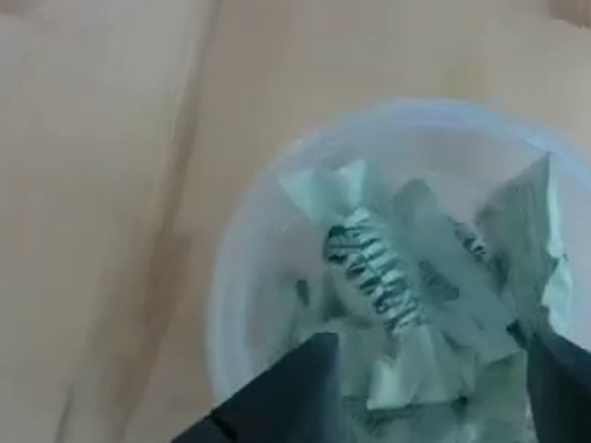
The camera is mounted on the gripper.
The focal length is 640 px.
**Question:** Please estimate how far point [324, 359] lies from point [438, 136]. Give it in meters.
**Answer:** approx. 0.075 meters

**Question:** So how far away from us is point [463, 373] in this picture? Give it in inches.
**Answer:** approx. 5.2 inches

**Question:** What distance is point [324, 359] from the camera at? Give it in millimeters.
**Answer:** approx. 93 millimeters

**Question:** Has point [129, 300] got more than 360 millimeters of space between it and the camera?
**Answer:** no

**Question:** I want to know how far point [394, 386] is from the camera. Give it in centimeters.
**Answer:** approx. 12.9 centimeters

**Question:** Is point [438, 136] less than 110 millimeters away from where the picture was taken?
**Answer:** no

